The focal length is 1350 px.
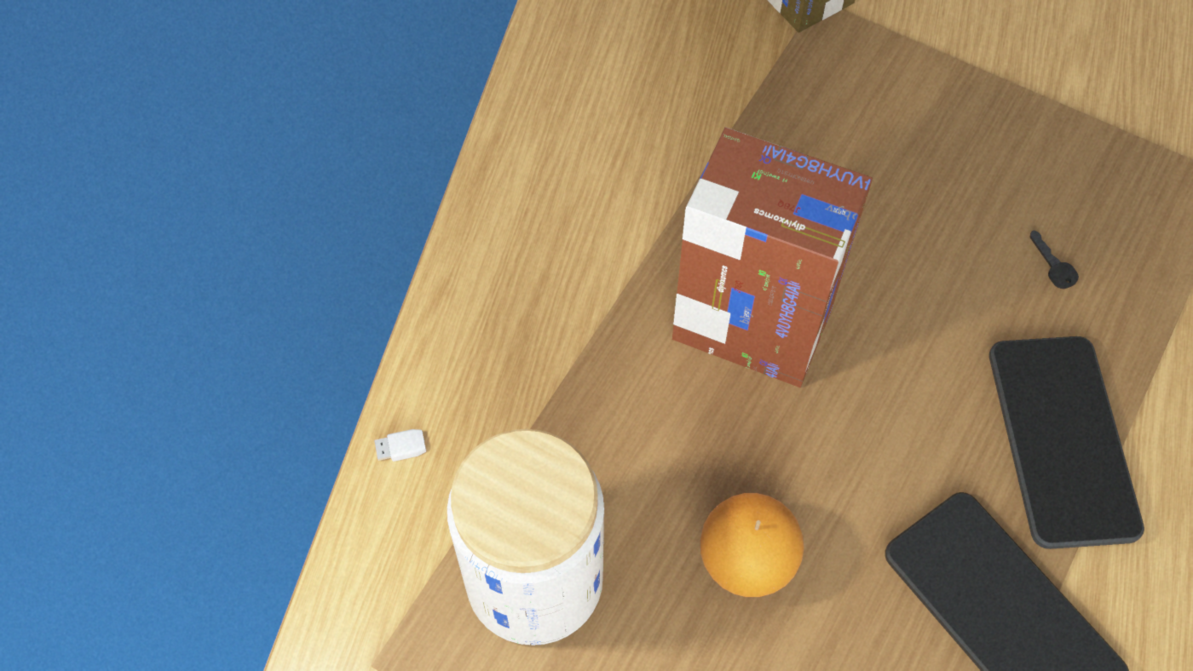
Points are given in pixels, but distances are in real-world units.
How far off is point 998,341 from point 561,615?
36.8cm

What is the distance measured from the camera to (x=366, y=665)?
0.83 meters

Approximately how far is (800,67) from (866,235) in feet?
0.53

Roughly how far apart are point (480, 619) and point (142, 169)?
1.31m

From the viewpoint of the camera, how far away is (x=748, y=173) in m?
0.81

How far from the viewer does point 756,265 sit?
0.82 metres

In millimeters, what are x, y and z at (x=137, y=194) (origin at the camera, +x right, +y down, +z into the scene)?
(-652, -200, 1915)

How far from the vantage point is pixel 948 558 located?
2.815ft

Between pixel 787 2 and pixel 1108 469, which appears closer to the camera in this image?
pixel 1108 469

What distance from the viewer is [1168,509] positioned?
884 mm

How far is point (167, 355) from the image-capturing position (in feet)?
5.88

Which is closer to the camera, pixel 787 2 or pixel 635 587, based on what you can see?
pixel 635 587

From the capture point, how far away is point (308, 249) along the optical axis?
1872mm

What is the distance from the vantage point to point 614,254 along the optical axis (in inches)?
38.50

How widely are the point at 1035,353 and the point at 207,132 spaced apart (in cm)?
139.0

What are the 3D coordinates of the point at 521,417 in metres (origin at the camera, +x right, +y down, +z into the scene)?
(-0.051, 0.056, 0.916)

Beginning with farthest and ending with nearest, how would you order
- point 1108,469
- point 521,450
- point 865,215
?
1. point 865,215
2. point 1108,469
3. point 521,450
